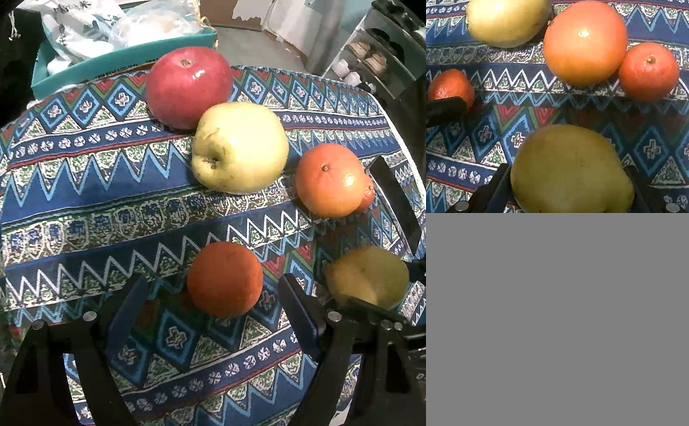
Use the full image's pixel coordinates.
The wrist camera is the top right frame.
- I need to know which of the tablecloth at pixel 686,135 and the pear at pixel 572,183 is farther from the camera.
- the tablecloth
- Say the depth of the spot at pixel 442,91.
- about 14.7 centimetres
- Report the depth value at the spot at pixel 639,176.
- about 9.3 centimetres
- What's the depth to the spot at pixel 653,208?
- about 6.9 centimetres
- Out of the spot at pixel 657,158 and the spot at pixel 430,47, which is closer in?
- the spot at pixel 657,158
